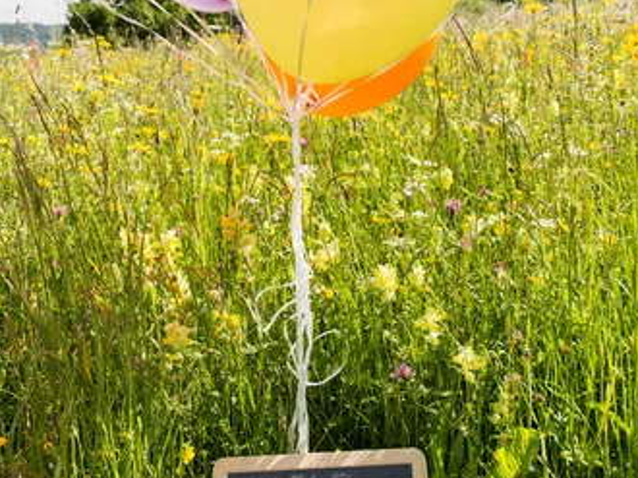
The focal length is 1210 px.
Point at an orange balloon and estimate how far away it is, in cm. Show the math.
Pixel: (362, 88)
Endpoints: (289, 97), (432, 57)
Apparent size = sqrt((432 - 289)**2 + (97 - 57)**2) = 148 px
True size ~ 18.6 cm
Distance from the camera = focal length * true size / apparent size = 1210 * 18.6 / 148 = 152.1 cm
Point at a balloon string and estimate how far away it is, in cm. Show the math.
Pixel: (300, 300)
Endpoints: (296, 99), (304, 451)
Apparent size = sqrt((304 - 296)**2 + (451 - 99)**2) = 352 px
True size ~ 41.2 cm
Distance from the camera = focal length * true size / apparent size = 1210 * 41.2 / 352 = 141.6 cm
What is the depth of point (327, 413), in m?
1.60
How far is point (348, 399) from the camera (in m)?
1.59
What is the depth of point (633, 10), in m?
2.07
